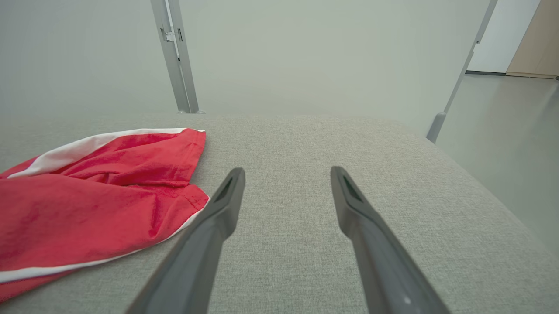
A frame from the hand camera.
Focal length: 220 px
which nearer the spot at pixel (413, 248) vs the spot at pixel (274, 161): The spot at pixel (413, 248).
the spot at pixel (480, 214) camera distance: 246 millimetres.
the spot at pixel (347, 52) compared to the spot at pixel (484, 137), nearer: The spot at pixel (347, 52).
closer: the spot at pixel (449, 71) or the spot at pixel (374, 127): The spot at pixel (374, 127).
direct distance the spot at pixel (480, 214)–the spot at pixel (413, 248): 119 millimetres.
